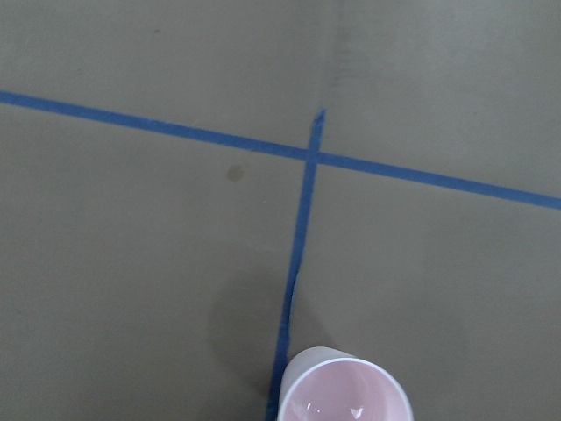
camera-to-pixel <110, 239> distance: 0.310 meters
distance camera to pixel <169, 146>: 0.322 meters
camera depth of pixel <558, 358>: 0.326 meters
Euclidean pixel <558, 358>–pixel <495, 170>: 0.160 meters
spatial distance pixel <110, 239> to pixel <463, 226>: 0.280 meters
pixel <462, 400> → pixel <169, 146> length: 0.302 meters
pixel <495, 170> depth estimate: 0.342 meters
